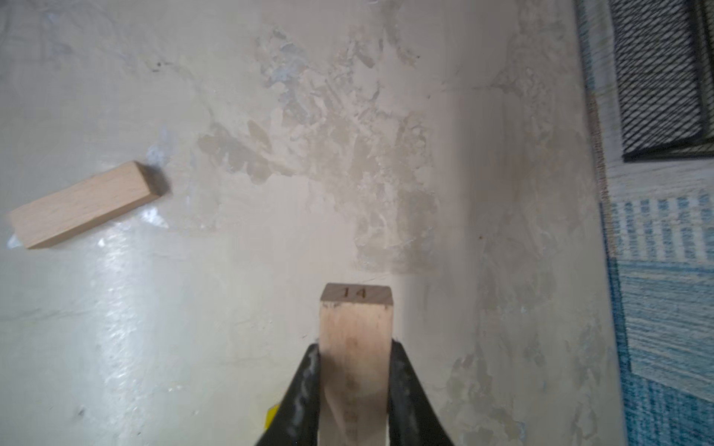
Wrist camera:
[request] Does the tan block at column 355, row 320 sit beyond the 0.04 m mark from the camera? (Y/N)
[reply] Y
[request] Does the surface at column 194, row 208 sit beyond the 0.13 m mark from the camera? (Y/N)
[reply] Y
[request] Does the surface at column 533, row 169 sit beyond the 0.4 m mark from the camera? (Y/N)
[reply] N
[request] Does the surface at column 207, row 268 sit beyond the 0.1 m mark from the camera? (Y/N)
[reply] Y
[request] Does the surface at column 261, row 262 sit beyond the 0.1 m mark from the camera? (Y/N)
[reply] Y
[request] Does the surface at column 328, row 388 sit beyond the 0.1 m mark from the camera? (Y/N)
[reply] N
